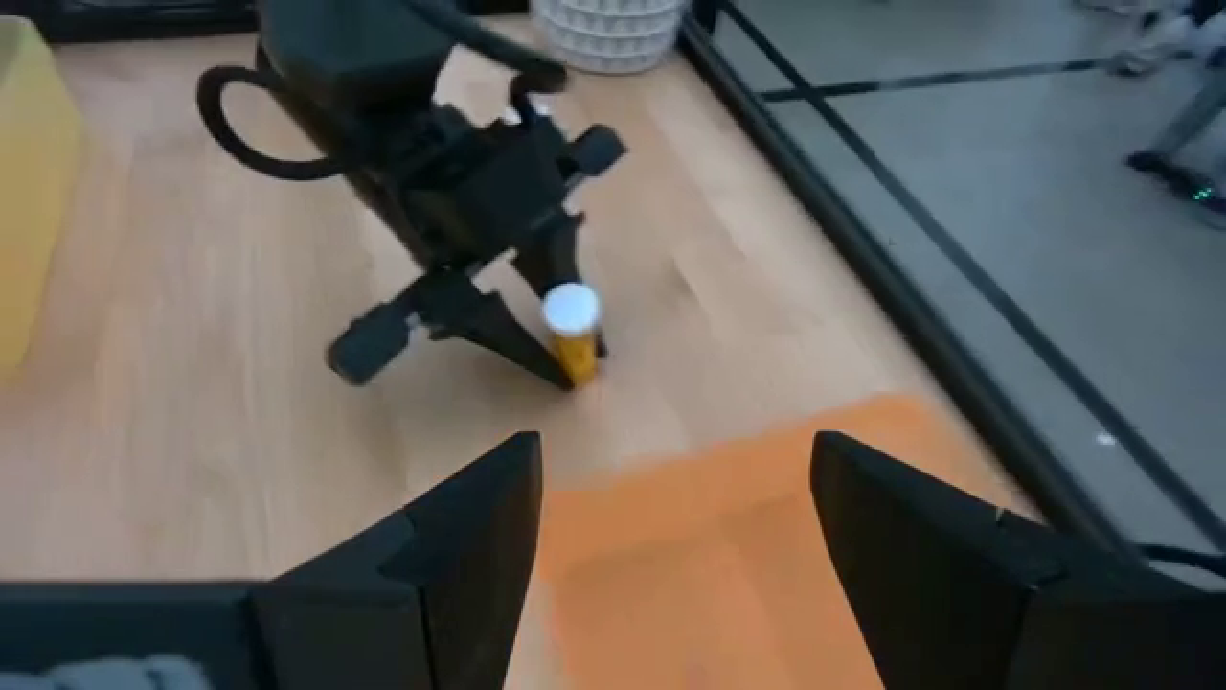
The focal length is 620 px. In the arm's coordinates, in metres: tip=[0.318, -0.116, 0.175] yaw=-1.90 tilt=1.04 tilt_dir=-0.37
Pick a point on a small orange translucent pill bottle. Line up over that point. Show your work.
Small orange translucent pill bottle: pixel (571, 299)
Spot straight below the gripper: (607, 679)
Gap right in the picture ≈ -0.023 m
Gap up in the picture ≈ 0.143 m
Picture right, in the arm's axes = (cos(yaw), sin(yaw)) = (cos(-1.90), sin(-1.90)) = (-0.323, -0.946)
Picture up, in the arm's axes = (-sin(yaw), cos(yaw)) = (0.946, -0.323)
Move = gap right × picture right + gap up × picture up = -0.023 × (-0.323, -0.946) + 0.143 × (0.946, -0.323) = (0.143, -0.024) m
Goal = tip + move = (0.318, -0.116) + (0.143, -0.024) = (0.461, -0.140) m
Length of the move = √(0.143² + (-0.024)²) = 0.145 m
Lined up to begin with (within 0.02 m)? 0.145 ≥ 0.02, so no
